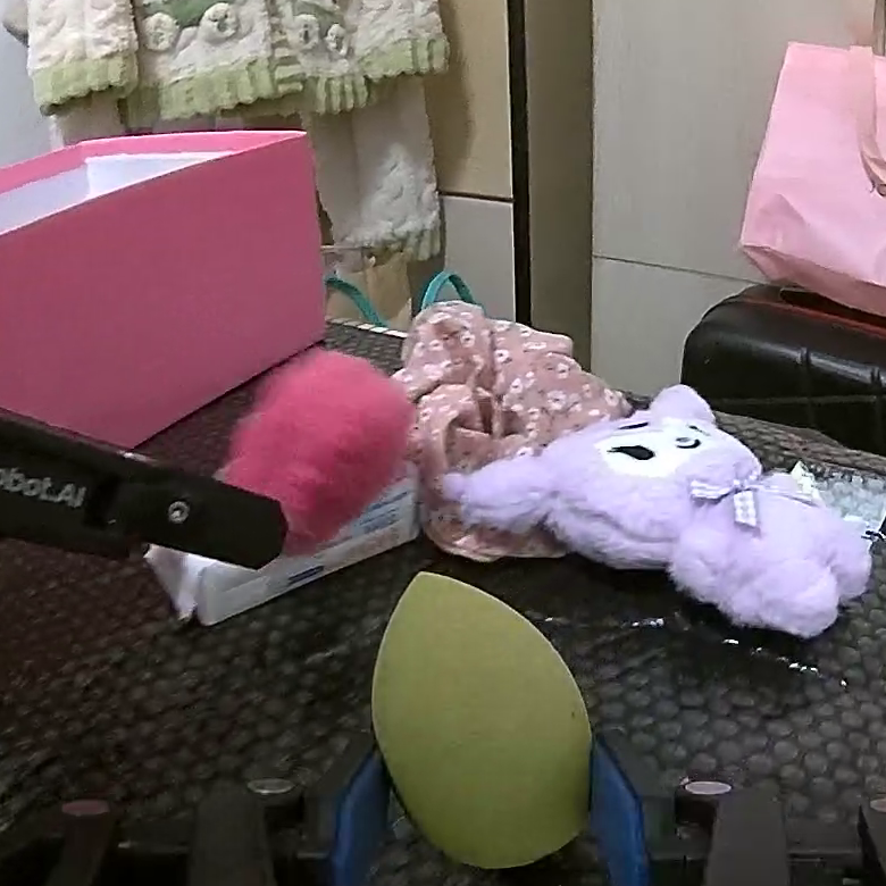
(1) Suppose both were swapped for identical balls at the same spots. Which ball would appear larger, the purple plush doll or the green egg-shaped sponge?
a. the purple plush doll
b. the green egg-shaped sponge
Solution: b
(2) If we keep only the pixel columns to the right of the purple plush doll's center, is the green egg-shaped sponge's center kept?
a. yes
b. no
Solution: b
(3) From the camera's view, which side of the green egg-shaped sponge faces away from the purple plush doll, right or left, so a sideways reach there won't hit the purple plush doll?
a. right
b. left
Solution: b
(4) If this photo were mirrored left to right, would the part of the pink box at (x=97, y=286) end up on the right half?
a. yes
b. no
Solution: a
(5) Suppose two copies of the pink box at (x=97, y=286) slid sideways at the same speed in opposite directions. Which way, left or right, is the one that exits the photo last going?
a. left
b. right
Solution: b
